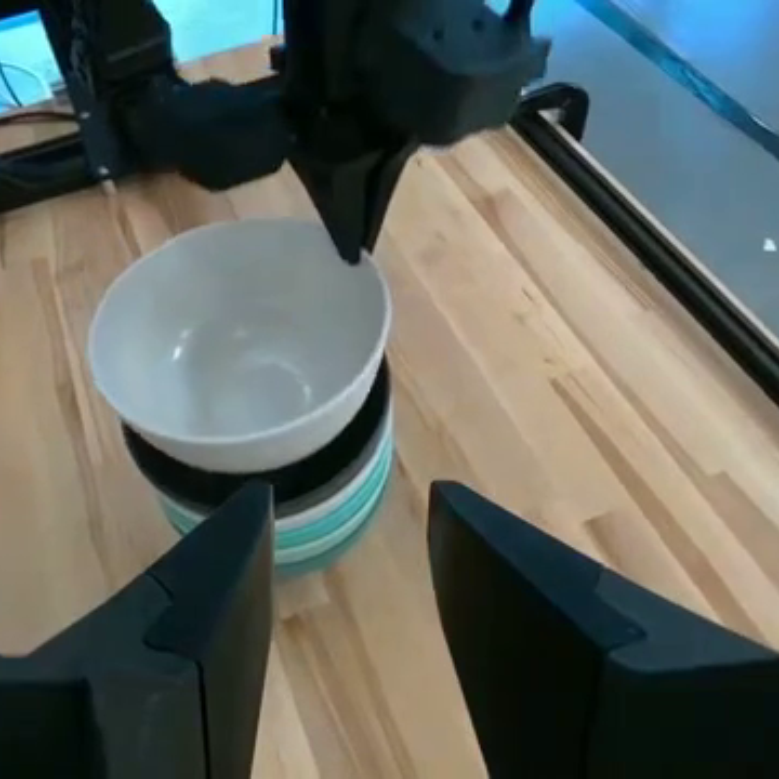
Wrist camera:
Q: left or right of the jaws: the black bowl at (200, 487)
A: left
Q: how much further does the gripper need to advance to be level with the white bowl at (243, 321)
In cm, please.
A: about 28.7 cm
Q: What lateral offset do the fingertips have to make up to be aligned with the white bowl at (243, 321), in cm?
A: 3.8 cm left
